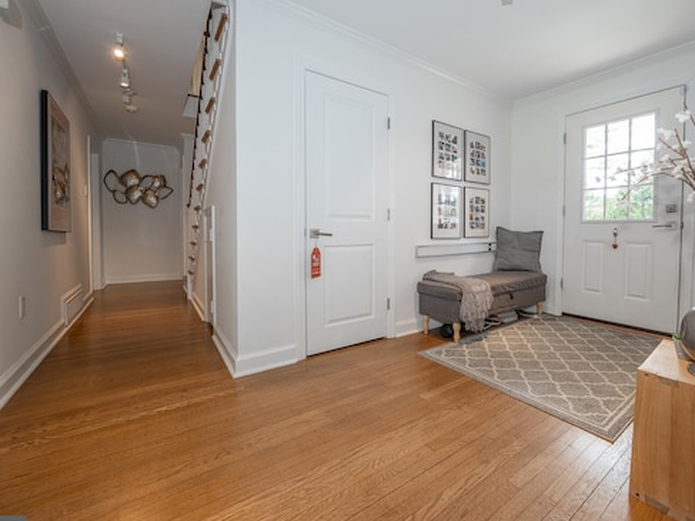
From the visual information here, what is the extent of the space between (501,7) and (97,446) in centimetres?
334

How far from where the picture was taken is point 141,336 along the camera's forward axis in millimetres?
3195

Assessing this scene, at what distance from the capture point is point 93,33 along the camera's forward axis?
2889 millimetres

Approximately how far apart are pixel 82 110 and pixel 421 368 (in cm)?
495

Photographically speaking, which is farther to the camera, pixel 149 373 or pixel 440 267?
pixel 440 267

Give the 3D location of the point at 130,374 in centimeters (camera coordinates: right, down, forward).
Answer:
(-134, 71, 236)

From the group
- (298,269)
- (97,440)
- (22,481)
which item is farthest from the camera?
(298,269)

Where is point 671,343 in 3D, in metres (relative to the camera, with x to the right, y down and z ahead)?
(1.33, 0.34, 1.28)

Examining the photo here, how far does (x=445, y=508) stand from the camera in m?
1.14

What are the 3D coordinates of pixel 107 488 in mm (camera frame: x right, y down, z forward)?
(-824, 795, 1349)

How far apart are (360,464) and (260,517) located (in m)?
0.39

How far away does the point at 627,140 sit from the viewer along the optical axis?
285 centimetres

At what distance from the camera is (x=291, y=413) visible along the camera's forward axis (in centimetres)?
180

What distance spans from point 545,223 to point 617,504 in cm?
300

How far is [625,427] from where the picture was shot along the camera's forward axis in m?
1.48

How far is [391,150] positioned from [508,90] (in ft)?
5.87

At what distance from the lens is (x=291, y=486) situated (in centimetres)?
130

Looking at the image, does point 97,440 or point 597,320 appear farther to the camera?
point 597,320

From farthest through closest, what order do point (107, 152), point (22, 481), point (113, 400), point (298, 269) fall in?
point (107, 152) → point (298, 269) → point (113, 400) → point (22, 481)

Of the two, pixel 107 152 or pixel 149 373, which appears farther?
pixel 107 152

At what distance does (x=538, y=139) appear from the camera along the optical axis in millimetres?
3532

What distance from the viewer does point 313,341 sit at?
2.57m

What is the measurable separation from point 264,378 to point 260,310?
42cm
